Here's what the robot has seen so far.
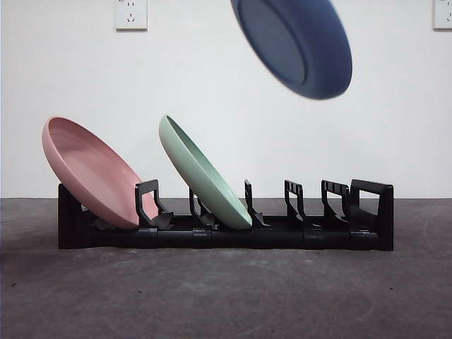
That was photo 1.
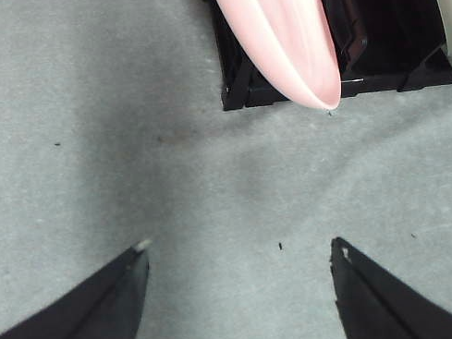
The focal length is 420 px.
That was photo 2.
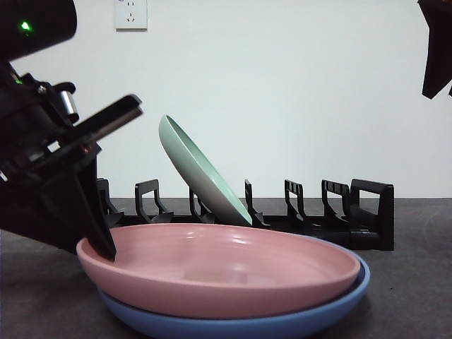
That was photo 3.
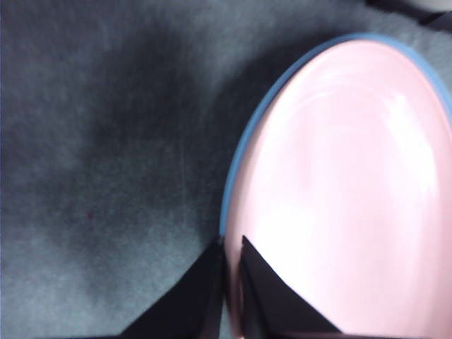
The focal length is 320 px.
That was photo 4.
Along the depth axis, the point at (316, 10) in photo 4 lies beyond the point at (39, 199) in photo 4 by 7.1 cm.
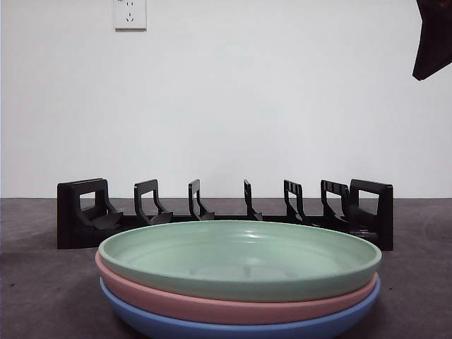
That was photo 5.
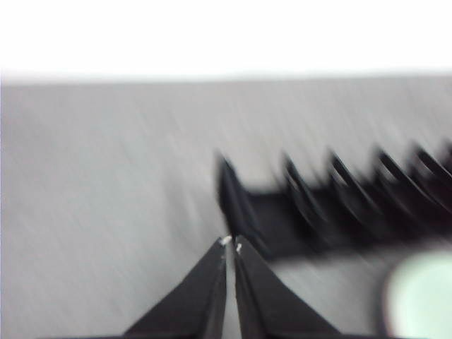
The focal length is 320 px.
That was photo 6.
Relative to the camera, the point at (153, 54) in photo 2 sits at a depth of 34.6 cm.
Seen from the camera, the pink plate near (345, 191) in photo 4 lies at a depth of 19.4 cm.
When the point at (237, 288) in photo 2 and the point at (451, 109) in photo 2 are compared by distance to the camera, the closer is the point at (237, 288) in photo 2.
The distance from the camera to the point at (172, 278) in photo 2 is 30.0 cm.
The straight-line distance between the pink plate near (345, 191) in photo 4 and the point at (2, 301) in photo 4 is 17.4 cm.
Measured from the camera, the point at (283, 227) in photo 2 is 32.2 cm away.
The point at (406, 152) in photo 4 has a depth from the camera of 21.8 cm.
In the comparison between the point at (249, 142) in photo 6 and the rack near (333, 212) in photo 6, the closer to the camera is the rack near (333, 212) in photo 6.
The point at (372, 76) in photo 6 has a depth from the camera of 81.7 cm.
